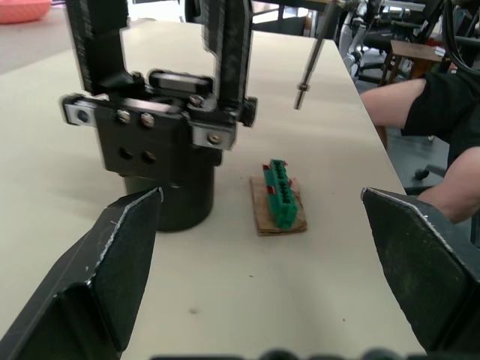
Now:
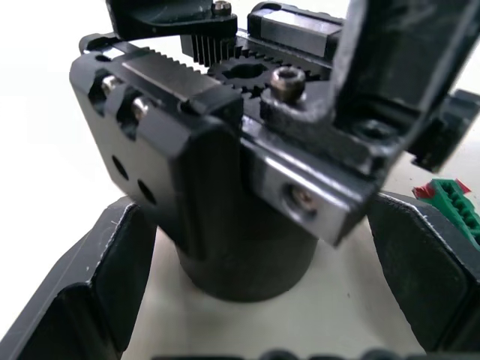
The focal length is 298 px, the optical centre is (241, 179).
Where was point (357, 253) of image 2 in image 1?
[228, 200]
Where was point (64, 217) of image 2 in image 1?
[63, 179]
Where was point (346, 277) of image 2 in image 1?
[219, 209]
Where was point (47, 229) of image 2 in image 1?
[53, 184]
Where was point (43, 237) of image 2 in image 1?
[50, 187]
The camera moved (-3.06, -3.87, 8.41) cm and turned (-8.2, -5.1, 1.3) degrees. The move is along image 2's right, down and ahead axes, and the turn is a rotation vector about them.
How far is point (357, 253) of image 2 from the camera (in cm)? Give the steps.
Same point in image 1: (228, 200)
Lens distortion: small
Corrected for the turn = (228, 200) rotated by (8.2, 5.1, -1.3) degrees = (255, 157)
Disparity in x = 255 - 357 = -102 px
Pixels from centre = 255 - 241 = 14 px
Depth = (focal length * move right - pixels from centre * move ahead) / disparity = (298 * (-3.06) - 14 * 8.41) / (-102) = (-911.88 - 117.74) / (-102) = -1029.62 / (-102) = 10.1 cm
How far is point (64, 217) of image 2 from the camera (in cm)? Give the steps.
Same point in image 1: (63, 179)
Lens distortion: small
Corrected for the turn = (63, 179) rotated by (8.2, 5.1, -1.3) degrees = (95, 141)
Disparity in y = 141 - 217 = -76 px
Pixels from centre = 141 - 179 = -38 px
Depth = (focal length * move down - pixels from centre * move ahead) / disparity = (298 * (-3.87) - (-38) * 8.41) / (-76) = (-1153.26 - (-319.58)) / (-76) = -833.68 / (-76) = 11.0 cm
